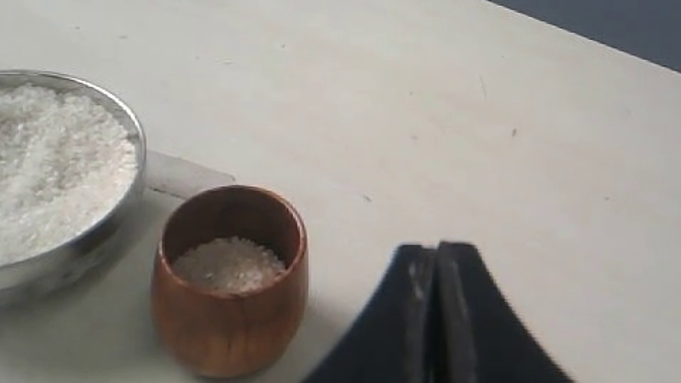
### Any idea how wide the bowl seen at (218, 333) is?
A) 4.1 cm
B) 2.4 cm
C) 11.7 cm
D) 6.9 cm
D

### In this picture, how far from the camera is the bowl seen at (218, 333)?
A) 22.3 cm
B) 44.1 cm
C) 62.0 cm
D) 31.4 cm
D

